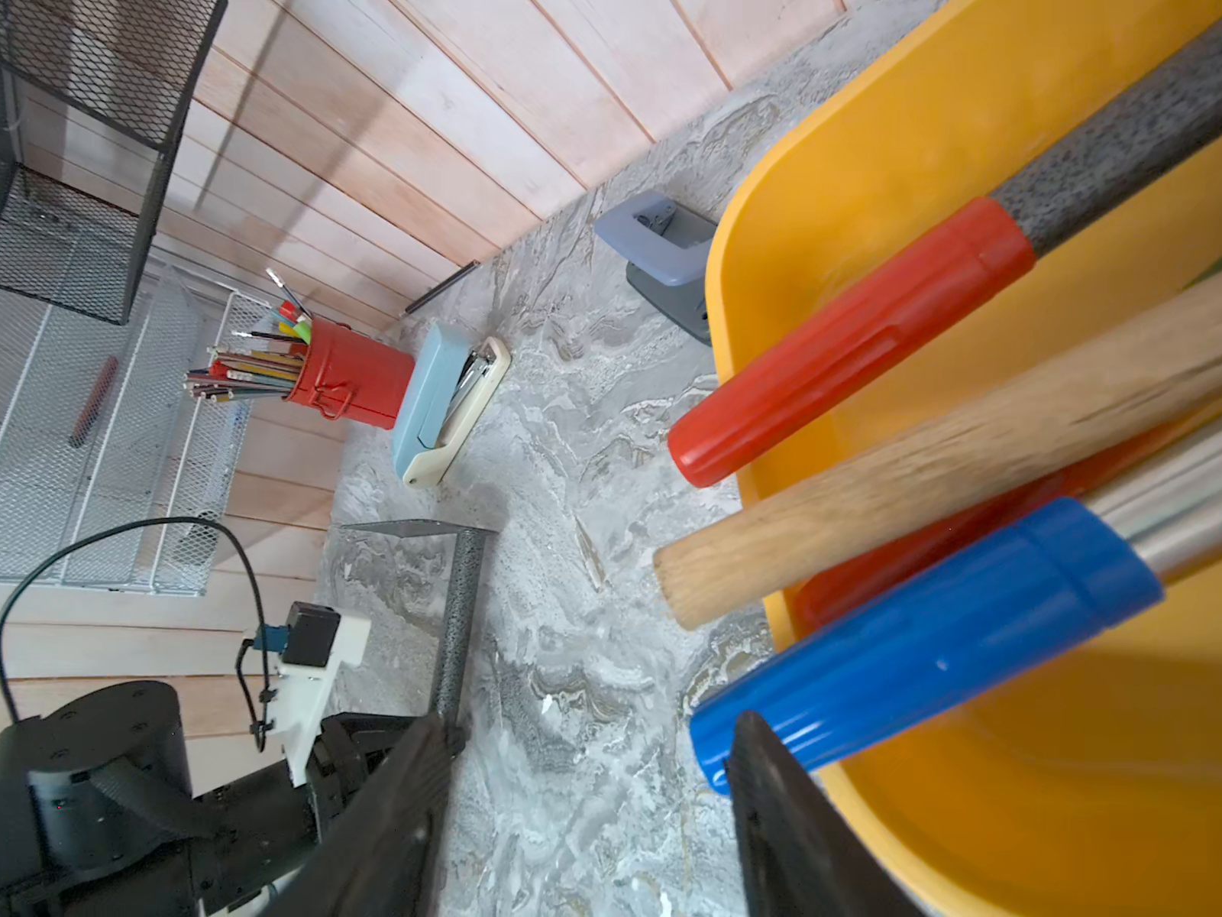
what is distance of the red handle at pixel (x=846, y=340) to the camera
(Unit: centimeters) approx. 15.0 cm
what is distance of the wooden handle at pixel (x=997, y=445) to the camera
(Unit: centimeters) approx. 12.2 cm
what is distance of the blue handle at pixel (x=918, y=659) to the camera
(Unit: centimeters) approx. 11.8 cm
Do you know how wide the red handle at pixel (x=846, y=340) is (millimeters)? approx. 25 mm
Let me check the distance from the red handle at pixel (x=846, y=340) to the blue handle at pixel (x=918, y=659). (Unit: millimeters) approx. 82 mm
